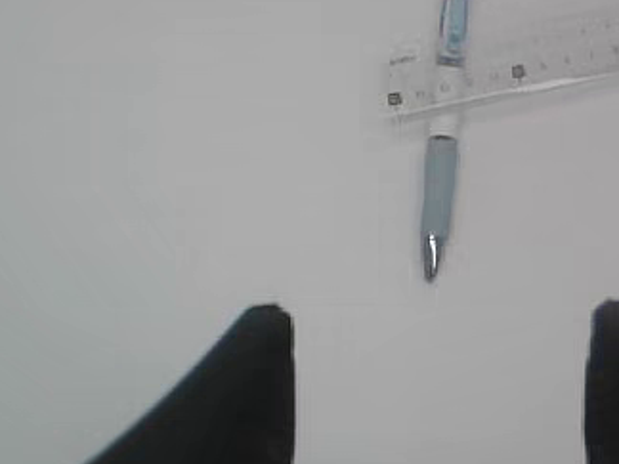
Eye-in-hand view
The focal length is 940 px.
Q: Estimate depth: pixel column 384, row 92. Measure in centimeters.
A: 36.3 centimeters
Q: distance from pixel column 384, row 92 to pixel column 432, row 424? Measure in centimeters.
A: 12.5 centimeters
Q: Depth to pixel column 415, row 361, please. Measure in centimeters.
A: 34.7 centimeters
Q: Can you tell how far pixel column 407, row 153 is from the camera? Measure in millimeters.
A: 368 millimeters
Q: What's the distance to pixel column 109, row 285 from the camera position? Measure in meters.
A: 0.372 meters
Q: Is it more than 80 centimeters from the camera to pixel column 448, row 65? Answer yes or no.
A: no
